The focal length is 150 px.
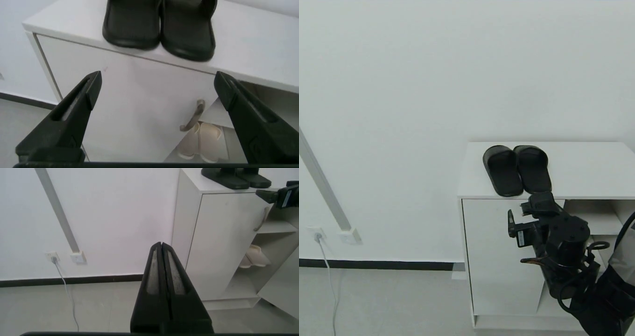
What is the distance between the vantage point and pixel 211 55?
21.1 cm

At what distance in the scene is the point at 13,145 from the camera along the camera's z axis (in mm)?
774
